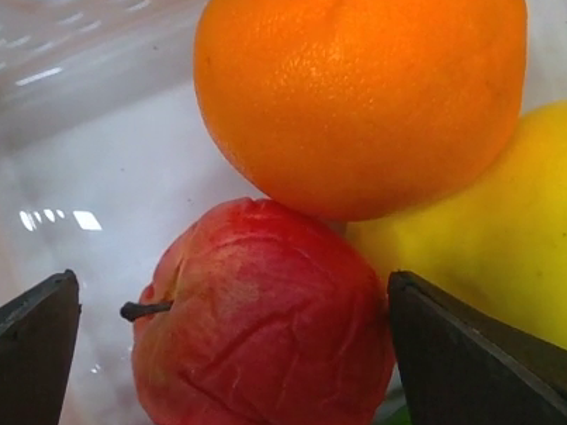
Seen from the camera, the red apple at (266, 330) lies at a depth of 14 centimetres.
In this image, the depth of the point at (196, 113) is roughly 18 centimetres.
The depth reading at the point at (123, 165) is 19 centimetres.
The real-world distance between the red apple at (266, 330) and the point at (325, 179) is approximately 4 centimetres.
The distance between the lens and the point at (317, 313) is 14 centimetres.
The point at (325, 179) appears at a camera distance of 13 centimetres.
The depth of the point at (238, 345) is 13 centimetres.
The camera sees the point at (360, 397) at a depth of 15 centimetres.
